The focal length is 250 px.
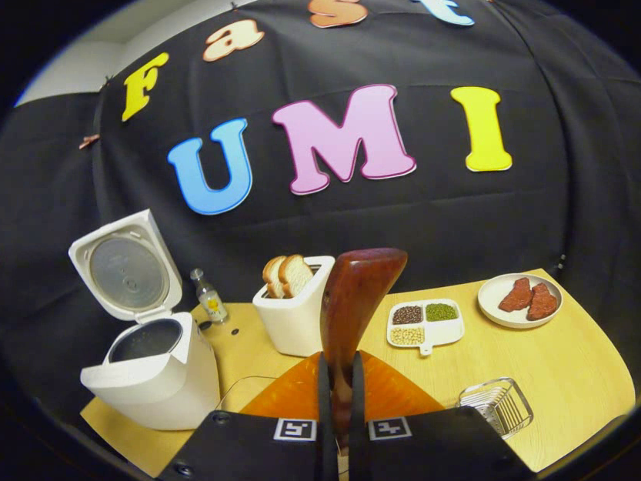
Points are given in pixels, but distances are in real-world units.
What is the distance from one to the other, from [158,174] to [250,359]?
0.776 m

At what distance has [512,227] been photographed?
59.6 cm

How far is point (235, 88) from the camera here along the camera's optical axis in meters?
0.621

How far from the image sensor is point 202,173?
0.737 metres

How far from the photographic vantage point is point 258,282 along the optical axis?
2.753ft

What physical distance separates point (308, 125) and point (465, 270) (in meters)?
0.674

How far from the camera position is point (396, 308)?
0.534 m

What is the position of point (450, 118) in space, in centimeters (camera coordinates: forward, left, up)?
(54.1, -35.3, 38.7)

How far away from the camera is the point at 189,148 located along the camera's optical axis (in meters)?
0.714

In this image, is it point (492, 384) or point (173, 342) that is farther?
point (173, 342)

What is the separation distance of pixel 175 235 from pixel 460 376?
3.112 feet

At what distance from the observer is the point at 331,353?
0.360 feet

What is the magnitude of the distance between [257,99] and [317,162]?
1.002 feet

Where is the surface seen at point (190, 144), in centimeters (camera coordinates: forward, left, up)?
(70.9, 45.3, 37.3)

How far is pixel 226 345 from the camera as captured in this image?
549 mm

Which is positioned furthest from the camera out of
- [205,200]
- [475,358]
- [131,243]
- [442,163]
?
[205,200]

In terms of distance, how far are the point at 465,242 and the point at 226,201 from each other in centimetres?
75.1

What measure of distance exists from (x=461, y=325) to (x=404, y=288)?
320 mm

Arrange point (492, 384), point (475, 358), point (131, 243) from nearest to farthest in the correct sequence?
point (492, 384) < point (475, 358) < point (131, 243)

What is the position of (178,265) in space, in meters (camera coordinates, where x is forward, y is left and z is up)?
(0.827, 0.542, -0.106)

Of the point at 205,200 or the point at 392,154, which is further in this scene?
the point at 205,200

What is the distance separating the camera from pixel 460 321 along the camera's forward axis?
1.369ft

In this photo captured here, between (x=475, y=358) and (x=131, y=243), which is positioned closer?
(x=475, y=358)
